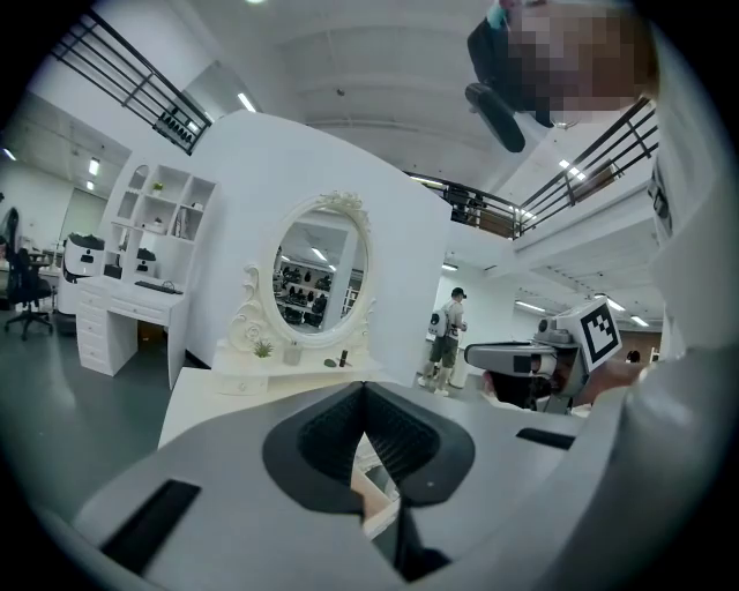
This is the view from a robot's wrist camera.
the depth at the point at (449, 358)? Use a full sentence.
The distance from the camera to the point at (449, 358) comes out to 2.84 m.

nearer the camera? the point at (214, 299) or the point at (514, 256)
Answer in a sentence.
Of the point at (214, 299) and the point at (514, 256), the camera is closer to the point at (214, 299).

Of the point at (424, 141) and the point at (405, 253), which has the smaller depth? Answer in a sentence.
Measured from the camera, the closer of the point at (424, 141) and the point at (405, 253) is the point at (405, 253).

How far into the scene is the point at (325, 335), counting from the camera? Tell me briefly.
The point at (325, 335) is at a depth of 0.77 m.

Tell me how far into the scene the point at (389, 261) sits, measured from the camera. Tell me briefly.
The depth at the point at (389, 261) is 1.05 m.

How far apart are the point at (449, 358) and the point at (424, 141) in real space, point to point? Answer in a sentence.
The point at (449, 358) and the point at (424, 141) are 4.89 m apart.

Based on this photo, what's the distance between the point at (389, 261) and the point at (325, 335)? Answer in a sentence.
The distance of the point at (389, 261) from the point at (325, 335) is about 0.59 m.

